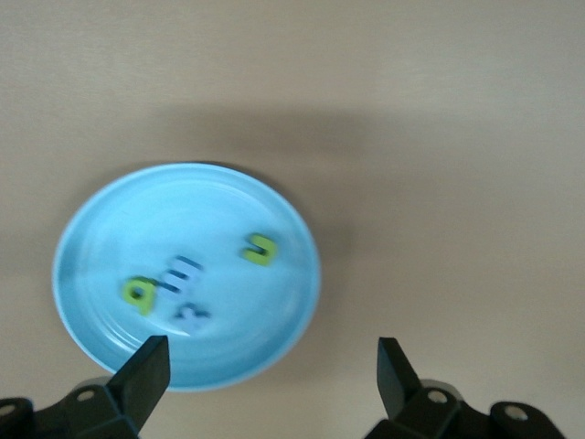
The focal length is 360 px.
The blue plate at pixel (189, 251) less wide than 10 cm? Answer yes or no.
no
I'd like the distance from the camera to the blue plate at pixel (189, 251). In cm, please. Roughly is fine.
roughly 29 cm
